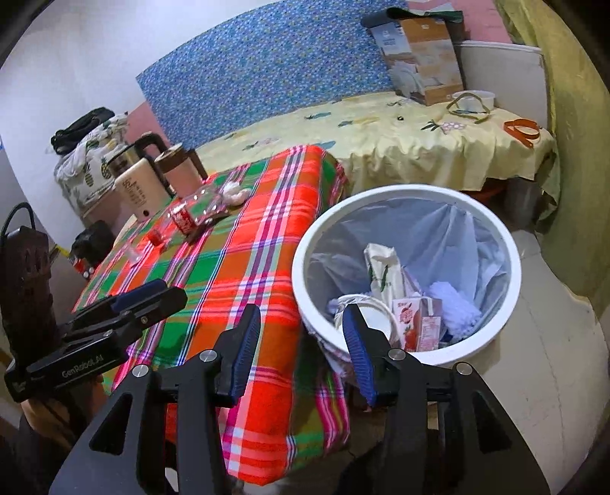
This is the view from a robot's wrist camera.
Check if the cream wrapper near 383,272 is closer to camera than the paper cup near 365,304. no
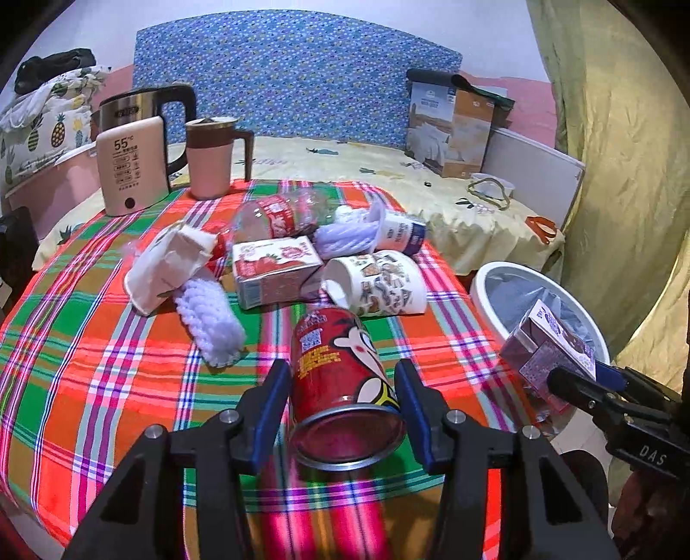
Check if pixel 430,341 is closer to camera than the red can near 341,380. no
